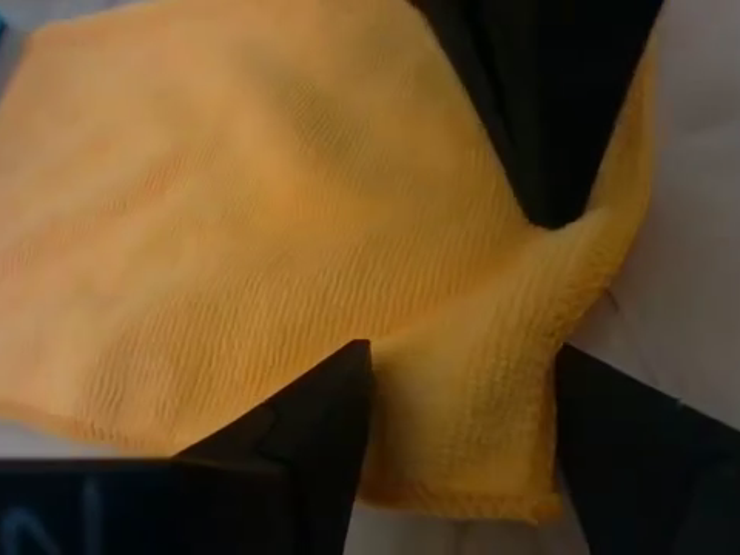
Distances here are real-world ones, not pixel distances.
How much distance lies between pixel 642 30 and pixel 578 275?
0.159ft

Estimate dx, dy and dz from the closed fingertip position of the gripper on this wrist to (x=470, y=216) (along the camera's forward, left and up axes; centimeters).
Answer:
(2.2, -0.6, 3.6)

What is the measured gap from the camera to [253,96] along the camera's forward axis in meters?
0.187

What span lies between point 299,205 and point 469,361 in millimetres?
79

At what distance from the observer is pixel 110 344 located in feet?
0.517

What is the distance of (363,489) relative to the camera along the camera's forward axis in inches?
4.27

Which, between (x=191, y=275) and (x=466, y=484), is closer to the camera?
(x=466, y=484)

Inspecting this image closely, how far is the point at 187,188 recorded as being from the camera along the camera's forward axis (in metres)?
0.185

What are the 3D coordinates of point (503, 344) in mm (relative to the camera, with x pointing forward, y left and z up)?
(100, -28, -14)

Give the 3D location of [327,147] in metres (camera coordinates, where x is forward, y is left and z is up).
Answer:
(0.161, 0.013, 0.041)

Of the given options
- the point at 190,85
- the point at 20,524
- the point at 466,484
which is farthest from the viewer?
the point at 190,85

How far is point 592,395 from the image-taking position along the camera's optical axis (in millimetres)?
79

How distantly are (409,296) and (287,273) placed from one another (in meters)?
0.038

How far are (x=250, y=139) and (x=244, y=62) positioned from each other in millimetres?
41

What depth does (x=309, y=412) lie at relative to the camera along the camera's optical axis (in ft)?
0.236

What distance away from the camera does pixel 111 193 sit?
20.1 centimetres

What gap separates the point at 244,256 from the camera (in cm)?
15.5

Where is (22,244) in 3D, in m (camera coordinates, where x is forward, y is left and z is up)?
(0.211, 0.137, 0.013)

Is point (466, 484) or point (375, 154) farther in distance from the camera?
point (375, 154)

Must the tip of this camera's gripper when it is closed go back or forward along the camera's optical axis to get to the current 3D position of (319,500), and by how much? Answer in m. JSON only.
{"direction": "back", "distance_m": 0.038}

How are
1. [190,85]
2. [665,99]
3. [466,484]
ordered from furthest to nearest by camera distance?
[190,85] → [665,99] → [466,484]

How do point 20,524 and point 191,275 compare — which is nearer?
point 20,524

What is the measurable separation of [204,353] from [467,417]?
79 millimetres

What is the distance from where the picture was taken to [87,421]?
0.152m

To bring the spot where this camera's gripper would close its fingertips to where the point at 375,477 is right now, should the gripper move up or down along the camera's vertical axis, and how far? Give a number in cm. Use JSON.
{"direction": "down", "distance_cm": 2.3}

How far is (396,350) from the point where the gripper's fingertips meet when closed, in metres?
0.017

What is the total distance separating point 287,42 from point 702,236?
0.158 meters
